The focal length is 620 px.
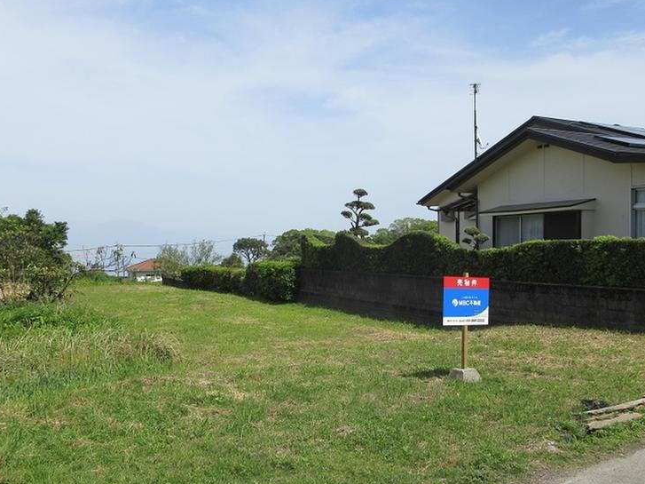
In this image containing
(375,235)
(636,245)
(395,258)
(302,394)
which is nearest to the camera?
(302,394)

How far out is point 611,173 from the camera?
14029 millimetres

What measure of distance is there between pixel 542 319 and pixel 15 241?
1270 cm

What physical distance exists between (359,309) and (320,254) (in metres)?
3.65

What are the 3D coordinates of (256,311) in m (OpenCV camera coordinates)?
(-2.03, 2.16, 19.28)

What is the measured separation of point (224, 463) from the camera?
4.65 meters

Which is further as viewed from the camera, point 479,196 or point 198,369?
point 479,196

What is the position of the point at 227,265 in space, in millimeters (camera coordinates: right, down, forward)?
(-4850, 1250, 31956)

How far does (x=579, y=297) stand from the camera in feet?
37.3

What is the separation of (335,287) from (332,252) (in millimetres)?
1326

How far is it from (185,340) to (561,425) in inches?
323

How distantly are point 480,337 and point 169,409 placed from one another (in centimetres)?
660

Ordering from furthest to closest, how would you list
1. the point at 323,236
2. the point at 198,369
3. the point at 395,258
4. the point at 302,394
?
1. the point at 323,236
2. the point at 395,258
3. the point at 198,369
4. the point at 302,394

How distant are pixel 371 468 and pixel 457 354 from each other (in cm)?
499

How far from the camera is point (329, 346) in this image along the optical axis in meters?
11.0

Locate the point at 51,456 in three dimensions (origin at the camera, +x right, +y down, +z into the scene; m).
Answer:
(-2.11, 1.68, 4.85)

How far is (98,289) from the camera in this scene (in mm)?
31732

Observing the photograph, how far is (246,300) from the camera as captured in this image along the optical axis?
78.3ft

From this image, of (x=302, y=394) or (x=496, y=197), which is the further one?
(x=496, y=197)

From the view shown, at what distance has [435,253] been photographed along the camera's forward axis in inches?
615

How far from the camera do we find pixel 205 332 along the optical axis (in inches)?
525

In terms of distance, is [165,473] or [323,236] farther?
[323,236]

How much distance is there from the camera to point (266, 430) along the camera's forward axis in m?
5.47
